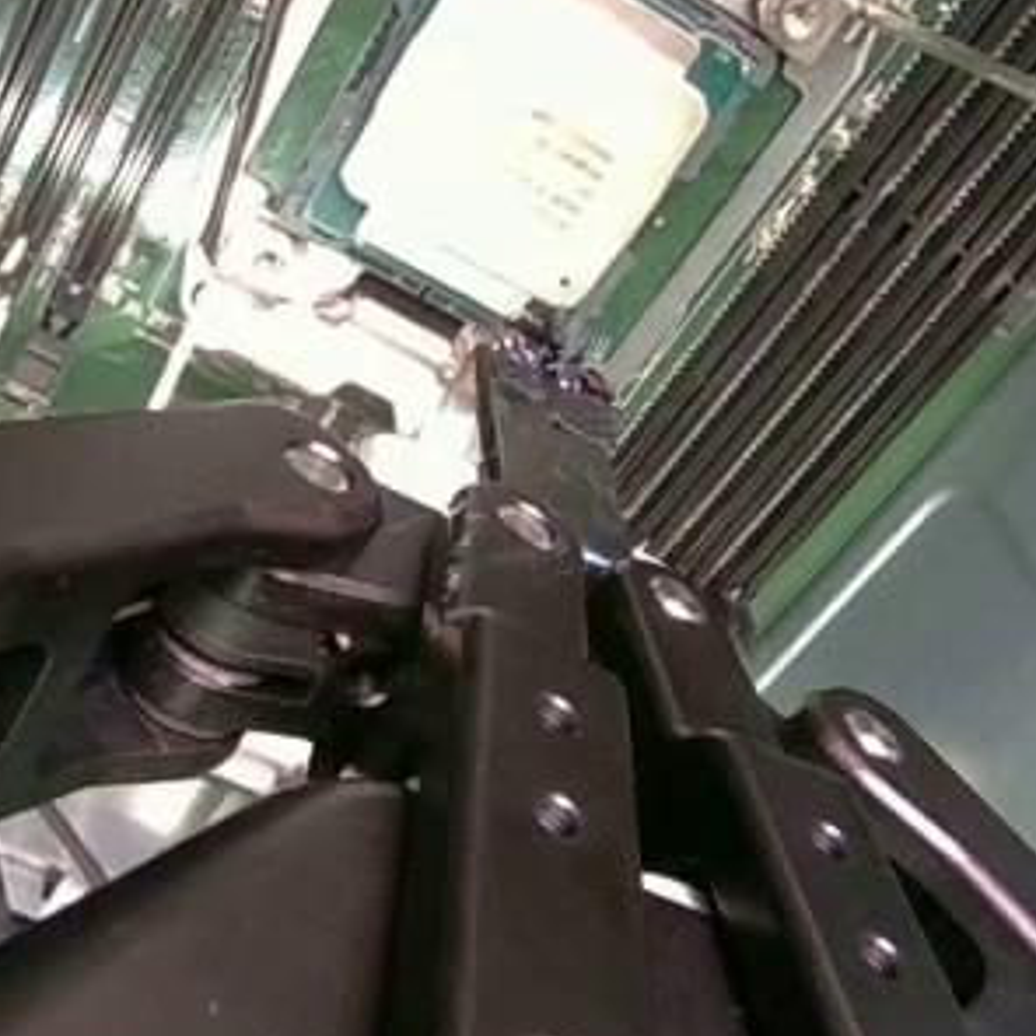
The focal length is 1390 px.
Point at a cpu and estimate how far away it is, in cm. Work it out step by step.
Location: (526, 138)
Opposite edges: (433, 279), (612, 2)
Apparent size = √((612 − 433)² + (279 − 2)²) = 330 px
Physical size ≈ 4.7 cm
Distance from the camera = focal length × physical size / apparent size = 1390 × 4.7 / 330 = 19.8 cm
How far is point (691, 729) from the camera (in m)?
0.107
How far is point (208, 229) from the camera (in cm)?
20.8
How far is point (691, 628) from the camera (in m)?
0.126
